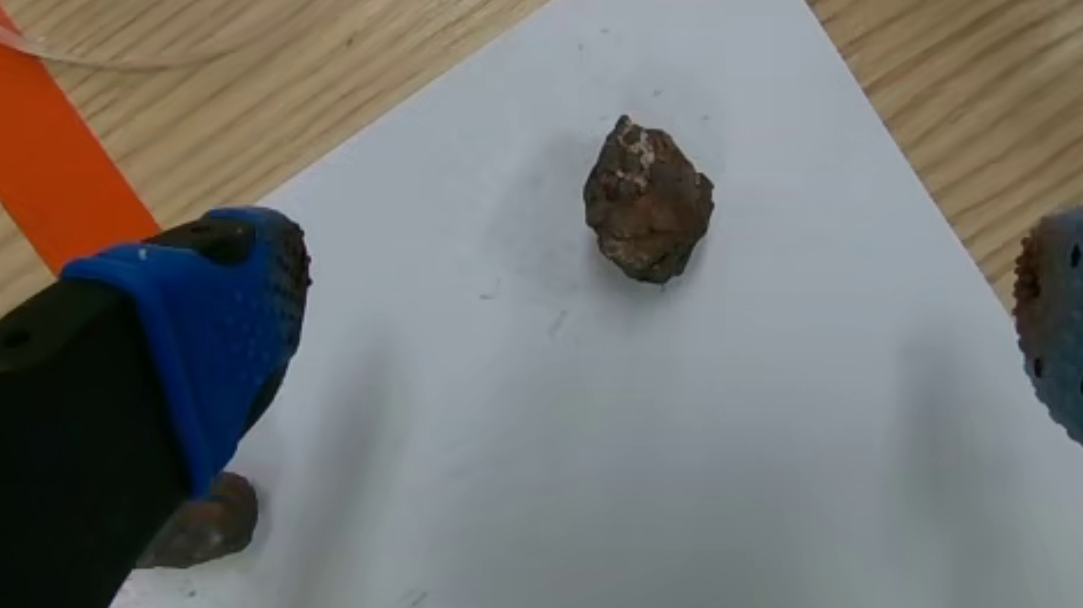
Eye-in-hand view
**Question:** how far is it the white paper at pixel (602,558) to the brown stone at pixel (646,199)
Use mm. Roughly is fine. Say it as you would aloud.
**Answer:** Sixty-nine millimetres

**Question:** Give your best guess for how wide the brown stone at pixel (646,199) is. Use mm. Roughly is fine. Say it as you would aloud.
**Answer:** Twenty-two millimetres

**Question:** Which is closer: the white paper at pixel (602,558), the brown stone at pixel (646,199)?
**Answer:** The brown stone

